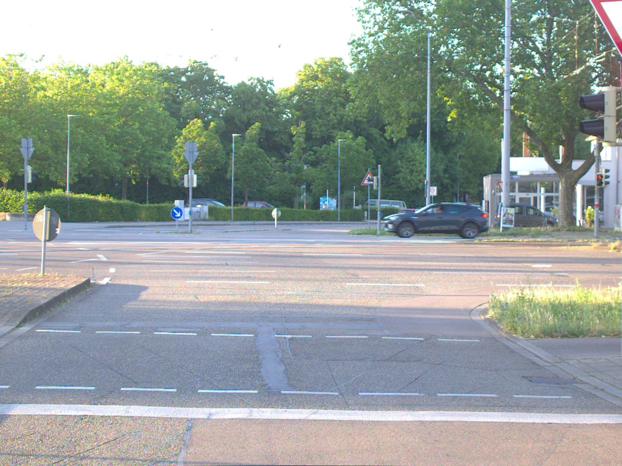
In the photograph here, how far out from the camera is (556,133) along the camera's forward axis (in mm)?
65018

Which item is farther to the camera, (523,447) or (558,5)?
(558,5)

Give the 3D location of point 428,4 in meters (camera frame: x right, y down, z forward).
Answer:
(6.27, -12.14, 71.25)

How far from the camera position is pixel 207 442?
9014 mm

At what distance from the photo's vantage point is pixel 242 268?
28.8 meters

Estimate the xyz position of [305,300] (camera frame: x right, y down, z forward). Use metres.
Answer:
(-0.08, 1.08, 21.45)

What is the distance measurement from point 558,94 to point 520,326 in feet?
156

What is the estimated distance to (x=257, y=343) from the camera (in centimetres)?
1518

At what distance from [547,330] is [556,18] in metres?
55.4

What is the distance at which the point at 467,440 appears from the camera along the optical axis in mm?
9225

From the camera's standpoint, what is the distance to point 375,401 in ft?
36.2

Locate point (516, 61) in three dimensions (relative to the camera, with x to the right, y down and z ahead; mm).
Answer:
(10139, -8408, 65976)

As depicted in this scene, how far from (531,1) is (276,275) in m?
40.2

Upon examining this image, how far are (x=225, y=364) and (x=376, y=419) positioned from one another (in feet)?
11.1

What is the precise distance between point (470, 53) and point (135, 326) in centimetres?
4908

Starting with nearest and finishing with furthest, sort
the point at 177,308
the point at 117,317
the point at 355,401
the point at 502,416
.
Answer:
the point at 502,416, the point at 355,401, the point at 117,317, the point at 177,308

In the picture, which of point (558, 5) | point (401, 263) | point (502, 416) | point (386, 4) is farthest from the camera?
point (386, 4)

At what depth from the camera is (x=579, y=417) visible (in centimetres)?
1052

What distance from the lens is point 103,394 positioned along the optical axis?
36.3 ft

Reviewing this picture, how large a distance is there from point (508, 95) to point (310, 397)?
199 ft

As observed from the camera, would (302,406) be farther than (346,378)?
No

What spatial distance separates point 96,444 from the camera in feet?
28.8

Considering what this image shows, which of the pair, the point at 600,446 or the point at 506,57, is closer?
the point at 600,446
